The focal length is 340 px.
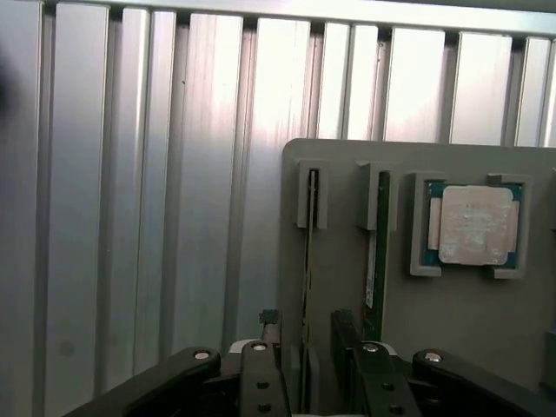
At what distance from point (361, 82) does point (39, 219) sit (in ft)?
0.701

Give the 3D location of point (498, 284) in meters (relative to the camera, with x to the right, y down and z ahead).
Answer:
(0.131, 0.042, 0.200)

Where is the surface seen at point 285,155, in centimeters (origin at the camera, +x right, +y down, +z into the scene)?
(0.5, -3.3, 20.1)

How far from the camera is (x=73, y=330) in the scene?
0.695ft

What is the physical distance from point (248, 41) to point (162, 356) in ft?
0.662

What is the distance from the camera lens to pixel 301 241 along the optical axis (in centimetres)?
20.1

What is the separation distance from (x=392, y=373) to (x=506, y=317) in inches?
6.15

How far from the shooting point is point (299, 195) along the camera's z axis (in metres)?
0.186

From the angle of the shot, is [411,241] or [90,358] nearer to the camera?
[411,241]

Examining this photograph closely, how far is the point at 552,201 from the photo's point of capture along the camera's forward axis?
0.198m

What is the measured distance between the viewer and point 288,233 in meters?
0.202

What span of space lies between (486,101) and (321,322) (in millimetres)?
165

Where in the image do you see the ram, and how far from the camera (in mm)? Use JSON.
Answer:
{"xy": [307, 260], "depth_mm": 196}

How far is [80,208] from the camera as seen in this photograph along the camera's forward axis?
20.8 centimetres

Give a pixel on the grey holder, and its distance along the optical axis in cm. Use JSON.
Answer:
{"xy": [347, 287], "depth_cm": 20.1}

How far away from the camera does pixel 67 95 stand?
0.670 ft

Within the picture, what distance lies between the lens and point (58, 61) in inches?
7.98
